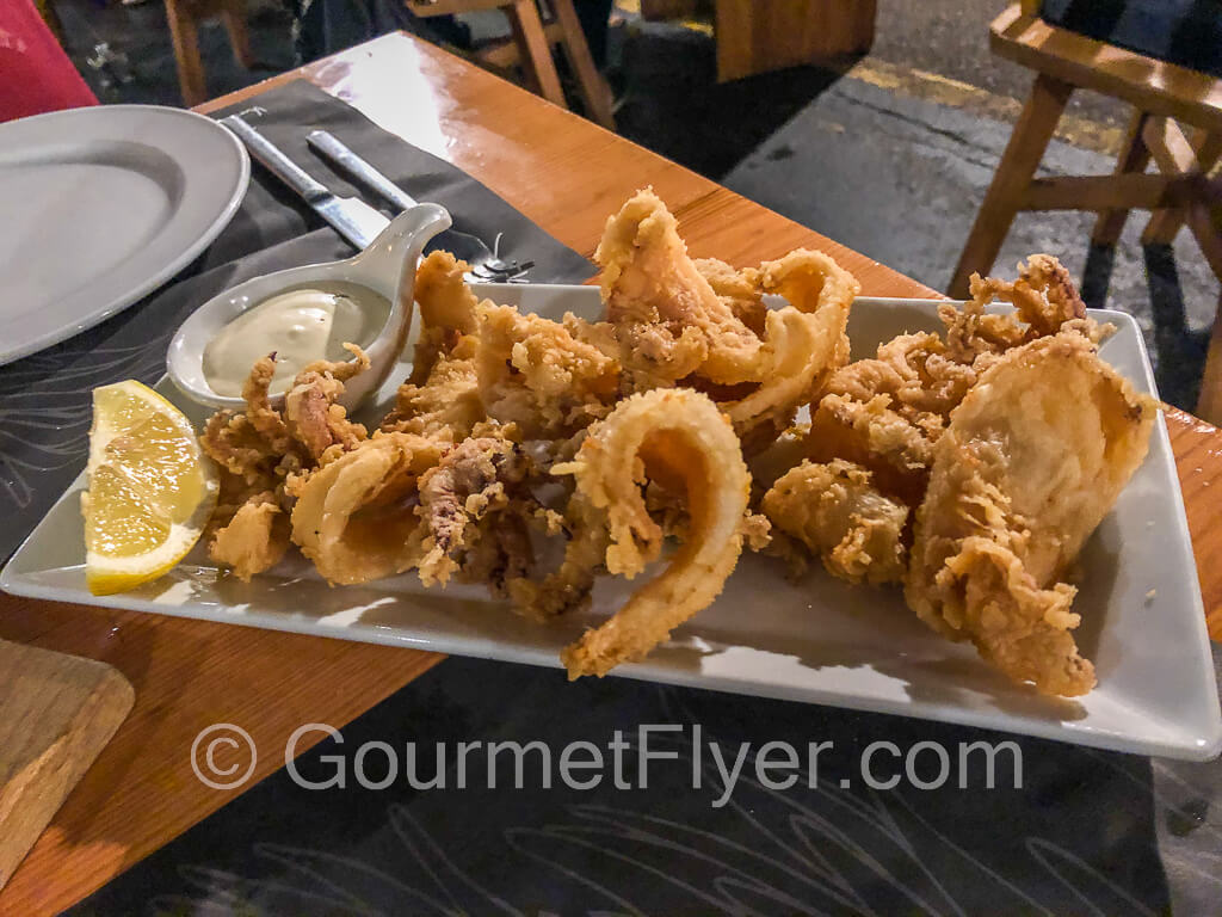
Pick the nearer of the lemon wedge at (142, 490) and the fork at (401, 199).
the lemon wedge
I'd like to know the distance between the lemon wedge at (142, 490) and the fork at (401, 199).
7.9 inches
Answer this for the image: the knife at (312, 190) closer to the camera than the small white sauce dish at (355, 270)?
no
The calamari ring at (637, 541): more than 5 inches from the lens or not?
yes
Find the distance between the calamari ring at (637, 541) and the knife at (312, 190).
11.4 inches
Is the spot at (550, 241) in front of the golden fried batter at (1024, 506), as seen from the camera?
no
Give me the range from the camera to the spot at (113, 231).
18.6 inches
